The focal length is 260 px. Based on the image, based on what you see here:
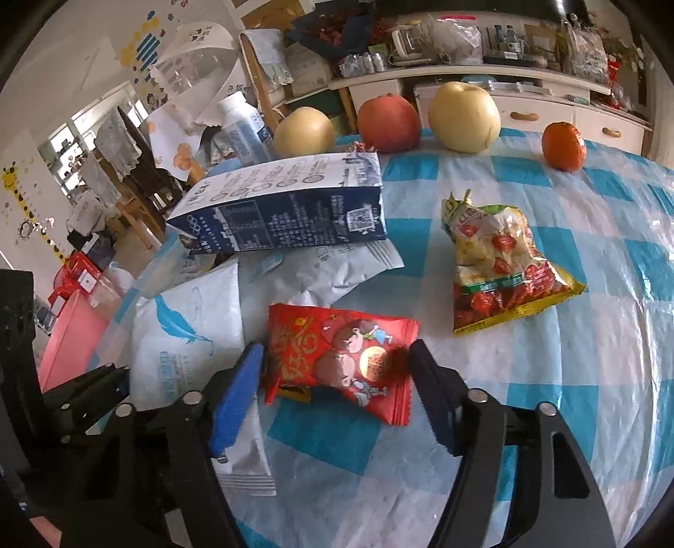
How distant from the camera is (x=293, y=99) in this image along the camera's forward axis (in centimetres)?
119.2

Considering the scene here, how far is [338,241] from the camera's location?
0.139 metres

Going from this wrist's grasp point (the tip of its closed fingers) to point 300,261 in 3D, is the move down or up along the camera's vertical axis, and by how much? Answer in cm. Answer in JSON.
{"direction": "up", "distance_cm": 4.6}

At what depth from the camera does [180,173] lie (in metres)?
1.088

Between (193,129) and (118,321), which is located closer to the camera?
(118,321)

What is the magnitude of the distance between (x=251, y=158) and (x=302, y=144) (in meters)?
0.091

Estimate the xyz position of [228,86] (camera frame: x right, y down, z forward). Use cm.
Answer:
(-52.0, -90.1, 88.2)

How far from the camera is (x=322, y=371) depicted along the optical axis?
0.103 m

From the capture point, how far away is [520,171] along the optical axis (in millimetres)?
185

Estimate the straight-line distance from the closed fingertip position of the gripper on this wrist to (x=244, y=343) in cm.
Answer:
5.4

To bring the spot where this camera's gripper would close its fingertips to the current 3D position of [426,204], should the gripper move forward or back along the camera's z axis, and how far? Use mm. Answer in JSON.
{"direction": "forward", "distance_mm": 65}

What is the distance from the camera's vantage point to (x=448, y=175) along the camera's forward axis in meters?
0.212

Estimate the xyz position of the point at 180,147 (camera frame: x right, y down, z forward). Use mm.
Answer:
(-806, -669, 1011)

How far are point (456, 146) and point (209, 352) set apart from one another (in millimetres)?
280

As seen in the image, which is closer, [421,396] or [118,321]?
[421,396]

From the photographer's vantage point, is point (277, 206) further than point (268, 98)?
No

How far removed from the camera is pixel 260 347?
110 mm

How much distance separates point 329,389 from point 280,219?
9.3 centimetres

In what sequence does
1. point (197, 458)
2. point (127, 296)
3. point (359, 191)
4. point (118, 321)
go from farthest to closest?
1. point (127, 296)
2. point (118, 321)
3. point (359, 191)
4. point (197, 458)

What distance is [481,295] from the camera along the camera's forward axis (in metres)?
0.112

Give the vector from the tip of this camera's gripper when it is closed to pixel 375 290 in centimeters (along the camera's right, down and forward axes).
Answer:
(2.1, -2.9, 2.8)

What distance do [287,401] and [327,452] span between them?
0.037m

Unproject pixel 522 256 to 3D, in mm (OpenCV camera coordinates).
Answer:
(89, -11, 102)

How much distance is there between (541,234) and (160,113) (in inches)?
58.11

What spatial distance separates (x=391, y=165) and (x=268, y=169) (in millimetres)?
153

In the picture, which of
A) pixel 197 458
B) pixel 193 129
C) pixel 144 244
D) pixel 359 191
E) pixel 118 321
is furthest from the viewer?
pixel 144 244

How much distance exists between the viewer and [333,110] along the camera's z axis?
1197mm
